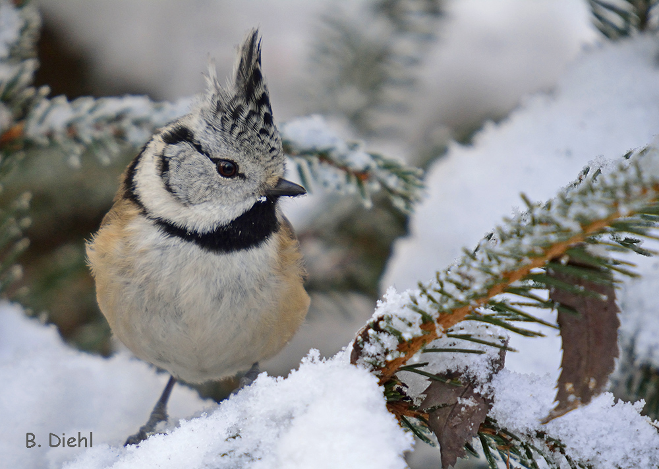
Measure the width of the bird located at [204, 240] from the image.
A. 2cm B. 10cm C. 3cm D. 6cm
D.
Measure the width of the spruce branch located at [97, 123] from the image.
2cm.
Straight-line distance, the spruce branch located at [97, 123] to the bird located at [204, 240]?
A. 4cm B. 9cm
A.
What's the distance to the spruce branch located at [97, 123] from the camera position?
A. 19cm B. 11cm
A.
